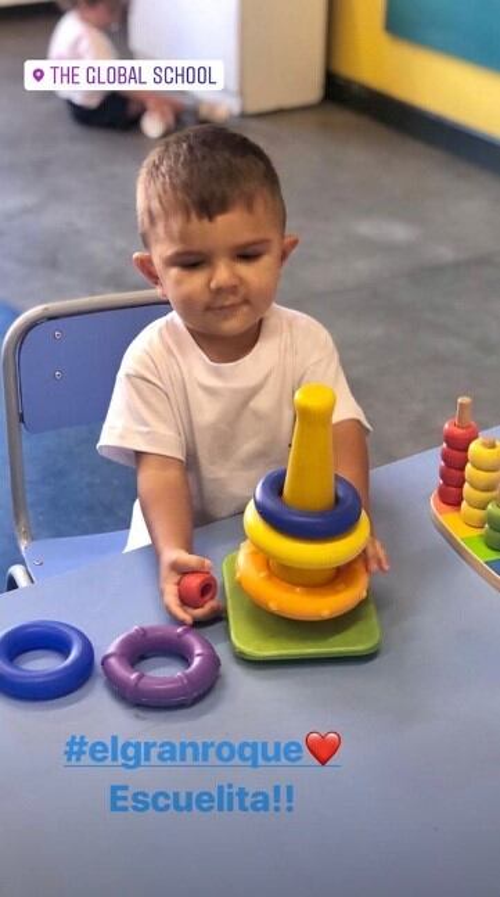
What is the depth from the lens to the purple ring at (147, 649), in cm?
83.7
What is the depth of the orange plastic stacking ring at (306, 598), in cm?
87.1
